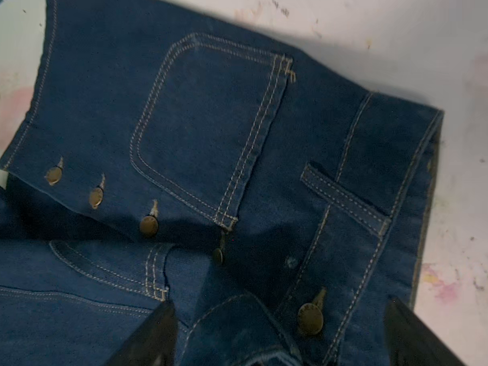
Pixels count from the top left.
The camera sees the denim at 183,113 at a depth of 0.24 m.
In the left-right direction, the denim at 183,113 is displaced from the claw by 0.08 m to the left.
